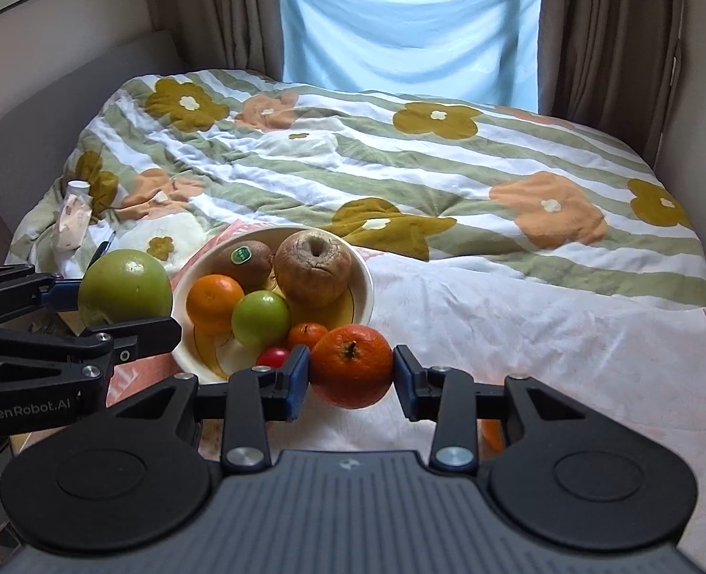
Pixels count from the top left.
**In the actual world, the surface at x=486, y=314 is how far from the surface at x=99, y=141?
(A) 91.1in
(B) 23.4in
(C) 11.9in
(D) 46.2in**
(D)

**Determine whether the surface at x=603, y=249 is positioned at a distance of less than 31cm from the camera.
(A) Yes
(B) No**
(B)

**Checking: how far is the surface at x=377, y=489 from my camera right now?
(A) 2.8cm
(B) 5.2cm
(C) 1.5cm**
(B)

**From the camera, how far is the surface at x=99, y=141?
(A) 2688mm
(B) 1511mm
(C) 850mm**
(C)

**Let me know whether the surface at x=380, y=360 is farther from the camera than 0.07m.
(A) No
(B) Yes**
(B)

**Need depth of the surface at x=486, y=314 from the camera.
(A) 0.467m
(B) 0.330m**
(B)

